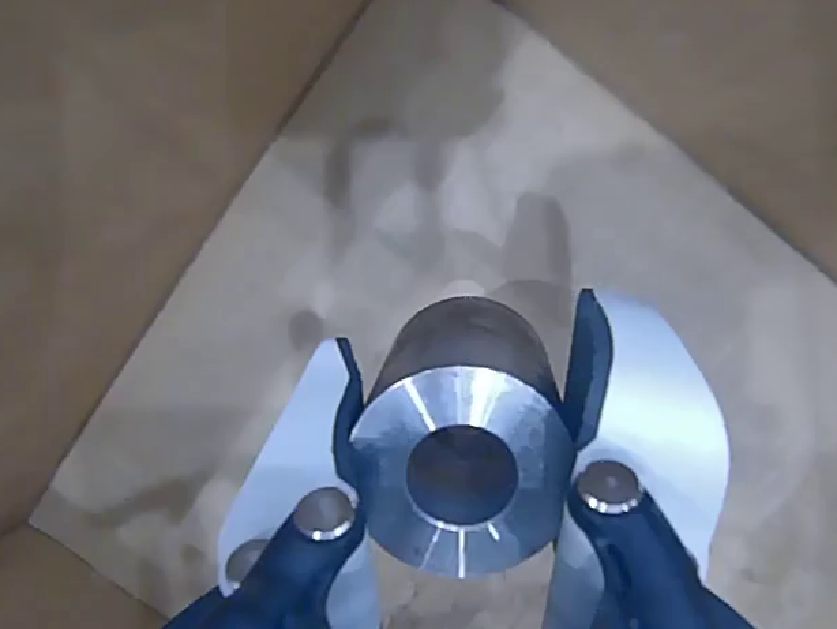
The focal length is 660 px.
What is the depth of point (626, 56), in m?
0.159
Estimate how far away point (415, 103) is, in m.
0.192
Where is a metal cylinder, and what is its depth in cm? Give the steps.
Pixel: (458, 476)
Opposite edges: (358, 455), (563, 419)
Size in the image = √((563 - 358)² + (455 - 419)²) = 208 px
True size ≈ 3.4 cm
Distance from the camera = focal length · true size / size in the image = 660 · 3.4 / 208 = 10.8 cm
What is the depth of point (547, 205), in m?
0.195
